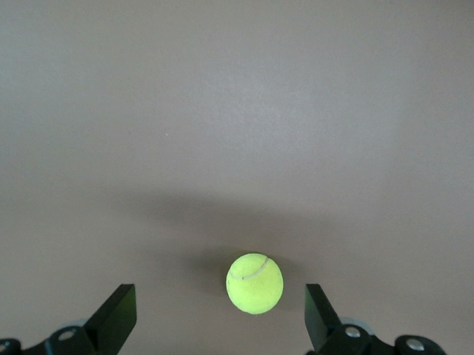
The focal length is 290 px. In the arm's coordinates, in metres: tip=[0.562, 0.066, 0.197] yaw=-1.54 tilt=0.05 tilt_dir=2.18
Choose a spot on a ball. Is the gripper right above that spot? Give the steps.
Ball: at (253, 282)
Going straight down, the gripper lands at: (237, 213)
Gap right in the picture ≈ 0.019 m
Gap up in the picture ≈ -0.066 m
Picture right, in the arm's axes = (cos(yaw), sin(yaw)) = (cos(-1.54), sin(-1.54)) = (0.031, -1.000)
Picture up, in the arm's axes = (-sin(yaw), cos(yaw)) = (1.000, 0.031)
Move = gap right * picture right + gap up * picture up = 0.019 * (0.031, -1.000) + (-0.066) * (1.000, 0.031) = (-0.065, -0.021) m
Goal = tip + move = (0.562, 0.066) + (-0.065, -0.021) = (0.497, 0.045) m
Length of the move = sqrt((-0.065)^2 + (-0.021)^2) = 0.068 m
Lined up (within 0.02 m)? 0.068 >= 0.02, so no
